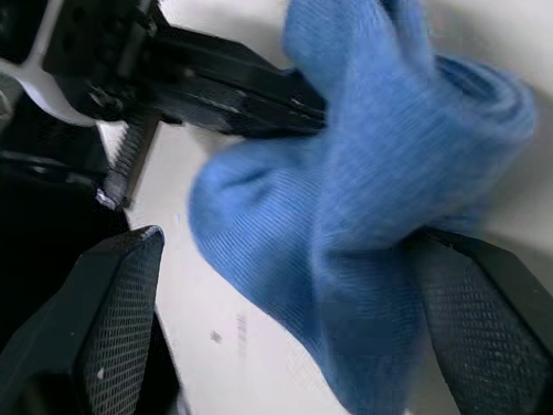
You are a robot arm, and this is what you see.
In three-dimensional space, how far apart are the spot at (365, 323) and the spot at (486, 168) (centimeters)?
approximately 4.1 centimeters
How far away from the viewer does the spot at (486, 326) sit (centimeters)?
approximately 7.2 centimeters
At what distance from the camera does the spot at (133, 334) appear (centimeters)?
approximately 7.7 centimeters
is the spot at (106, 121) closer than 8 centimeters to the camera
no
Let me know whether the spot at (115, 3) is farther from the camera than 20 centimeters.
no
